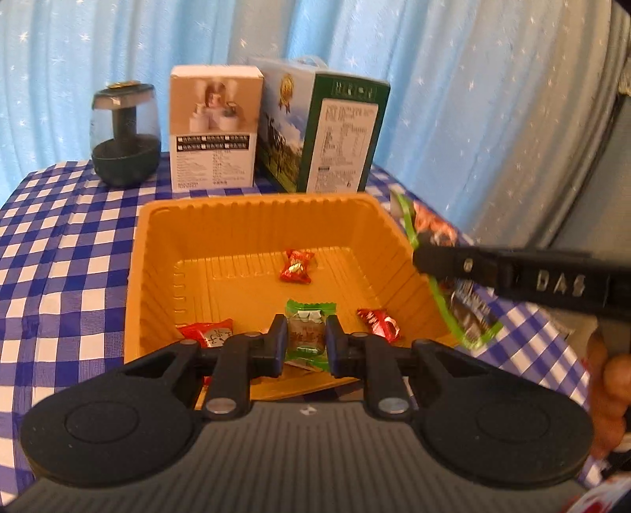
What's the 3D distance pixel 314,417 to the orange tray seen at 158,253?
Just about 10.1 inches.
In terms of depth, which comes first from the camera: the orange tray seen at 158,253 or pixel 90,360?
Pixel 90,360 sits closer.
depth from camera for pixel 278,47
Around 20.1 inches.
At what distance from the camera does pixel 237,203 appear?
Looks like 12.1 inches.
